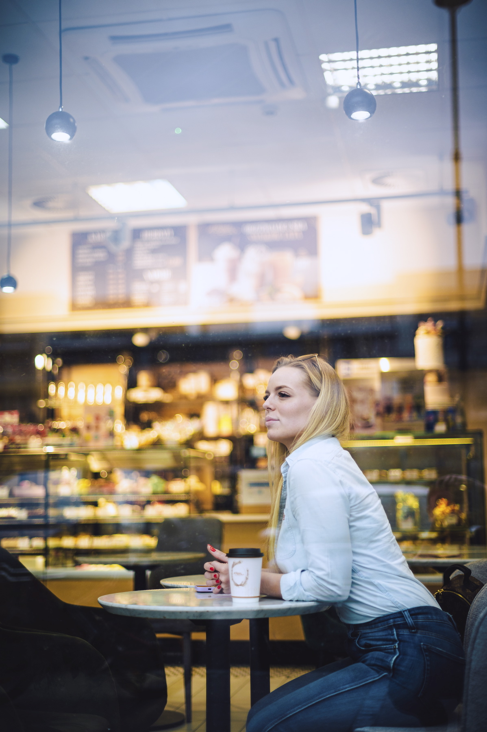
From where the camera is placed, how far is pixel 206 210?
5.48m

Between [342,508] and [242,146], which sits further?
[242,146]

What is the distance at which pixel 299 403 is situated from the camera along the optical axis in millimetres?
1814

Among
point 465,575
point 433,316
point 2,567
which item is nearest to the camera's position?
point 465,575

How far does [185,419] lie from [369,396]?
244cm

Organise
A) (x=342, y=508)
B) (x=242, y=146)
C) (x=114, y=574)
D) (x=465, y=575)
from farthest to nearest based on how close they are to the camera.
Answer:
(x=242, y=146) → (x=114, y=574) → (x=465, y=575) → (x=342, y=508)

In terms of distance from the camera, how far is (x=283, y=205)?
5332 millimetres

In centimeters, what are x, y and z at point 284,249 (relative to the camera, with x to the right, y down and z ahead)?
(36, -102, 562)

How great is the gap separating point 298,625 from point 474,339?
4228 millimetres

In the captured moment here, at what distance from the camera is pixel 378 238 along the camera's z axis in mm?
5551

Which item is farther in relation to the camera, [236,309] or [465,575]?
[236,309]

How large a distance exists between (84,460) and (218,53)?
3.26m

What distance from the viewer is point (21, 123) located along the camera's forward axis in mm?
3215

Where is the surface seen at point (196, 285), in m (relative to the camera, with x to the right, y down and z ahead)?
(-0.43, -0.73, 5.85)

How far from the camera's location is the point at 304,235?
5555mm

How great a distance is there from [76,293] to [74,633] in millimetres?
4134

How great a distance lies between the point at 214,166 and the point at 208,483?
120 inches

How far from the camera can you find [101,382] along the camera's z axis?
6.68 m

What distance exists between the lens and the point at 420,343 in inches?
182

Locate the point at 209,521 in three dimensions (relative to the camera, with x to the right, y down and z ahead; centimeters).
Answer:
(-19, 86, 359)

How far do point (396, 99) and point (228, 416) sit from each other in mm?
3813

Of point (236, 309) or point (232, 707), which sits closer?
point (232, 707)

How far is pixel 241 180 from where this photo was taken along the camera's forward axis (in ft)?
16.0
